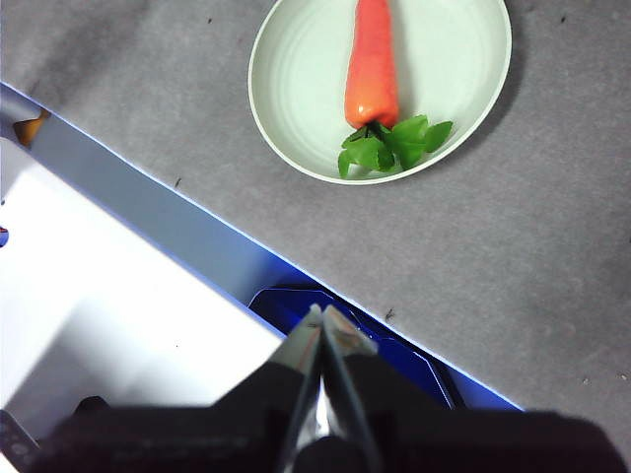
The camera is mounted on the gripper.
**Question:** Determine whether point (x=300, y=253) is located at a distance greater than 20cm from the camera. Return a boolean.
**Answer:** true

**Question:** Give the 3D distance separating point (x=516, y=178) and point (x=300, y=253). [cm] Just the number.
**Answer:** 16.6

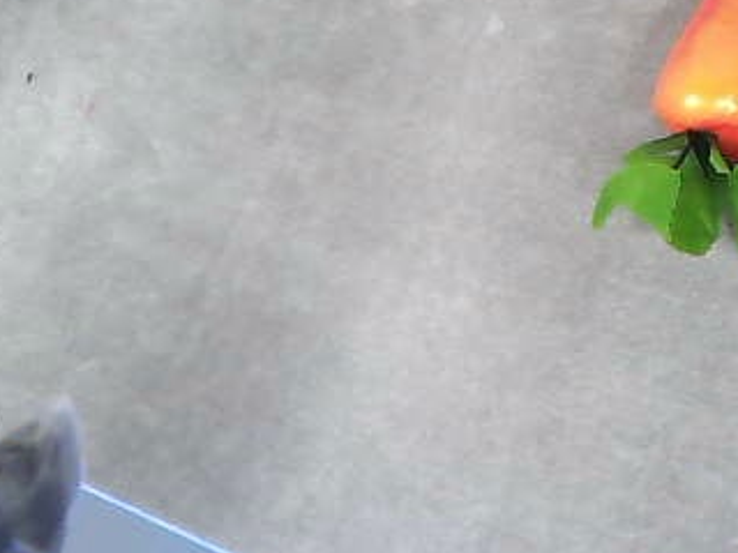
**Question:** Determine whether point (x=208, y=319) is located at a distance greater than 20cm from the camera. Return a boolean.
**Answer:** true

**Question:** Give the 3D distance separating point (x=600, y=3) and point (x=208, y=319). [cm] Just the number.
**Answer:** 19.2

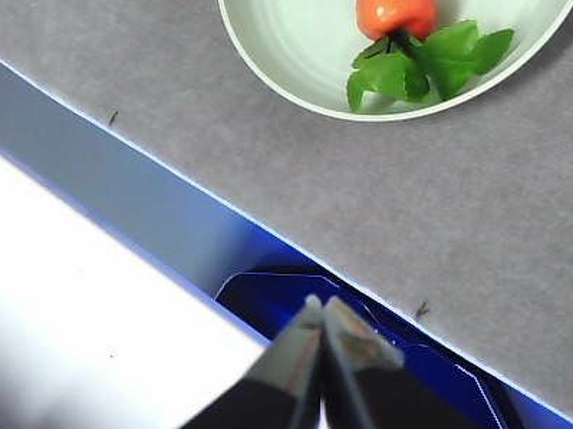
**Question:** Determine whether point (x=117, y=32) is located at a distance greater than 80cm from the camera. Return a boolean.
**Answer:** false

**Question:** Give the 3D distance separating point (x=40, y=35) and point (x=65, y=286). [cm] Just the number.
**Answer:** 16.2

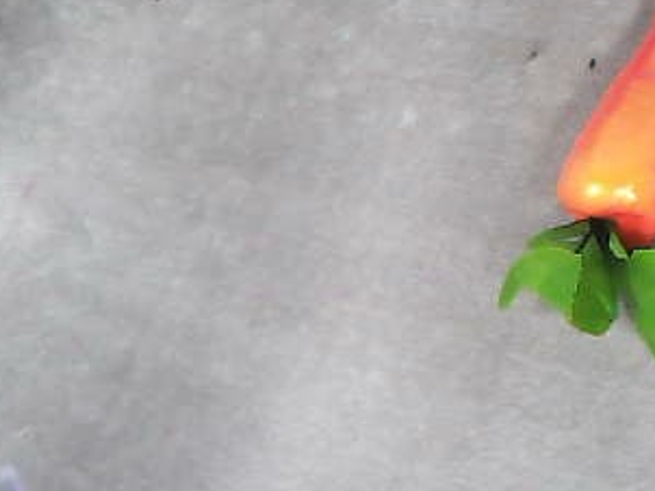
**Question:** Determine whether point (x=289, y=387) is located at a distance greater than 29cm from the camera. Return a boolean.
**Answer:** true

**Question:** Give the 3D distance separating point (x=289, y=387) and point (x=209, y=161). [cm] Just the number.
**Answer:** 11.3

